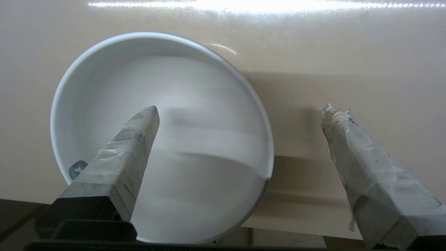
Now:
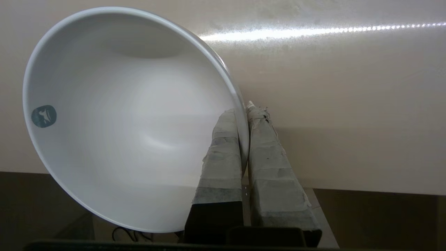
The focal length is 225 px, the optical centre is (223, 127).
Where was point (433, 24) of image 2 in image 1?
out of view
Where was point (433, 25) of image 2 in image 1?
out of view
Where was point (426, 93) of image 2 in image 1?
out of view
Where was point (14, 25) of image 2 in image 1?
out of view
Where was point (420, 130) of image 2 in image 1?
out of view
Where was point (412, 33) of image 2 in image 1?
out of view
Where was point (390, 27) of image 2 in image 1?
out of view
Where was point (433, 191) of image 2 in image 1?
out of view
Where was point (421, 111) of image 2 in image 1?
out of view
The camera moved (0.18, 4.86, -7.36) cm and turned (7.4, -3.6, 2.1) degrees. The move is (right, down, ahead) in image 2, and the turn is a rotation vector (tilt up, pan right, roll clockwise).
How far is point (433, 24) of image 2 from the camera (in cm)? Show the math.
In image 1: out of view, so can't triangulate
Depth by eye ≈ 19.8 cm
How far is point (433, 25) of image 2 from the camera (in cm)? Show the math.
In image 1: out of view, so can't triangulate
Depth by eye ≈ 19.8 cm
